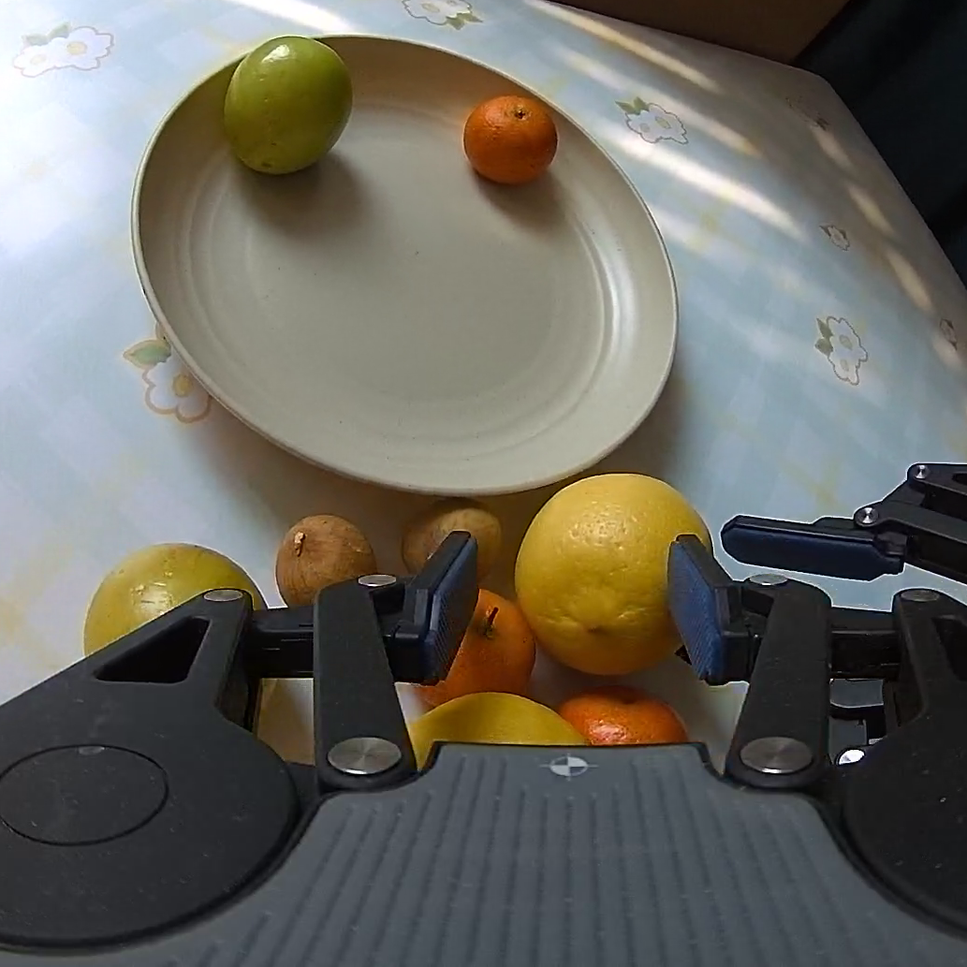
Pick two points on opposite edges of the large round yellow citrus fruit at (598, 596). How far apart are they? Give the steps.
True size ≈ 5.2 cm
Edges: (576, 667), (638, 474)
Apparent size = √((638 - 576)² + (667 - 474)²) = 203 px
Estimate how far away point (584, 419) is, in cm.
23.2
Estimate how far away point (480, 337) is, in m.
0.244
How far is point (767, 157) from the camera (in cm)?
42.8
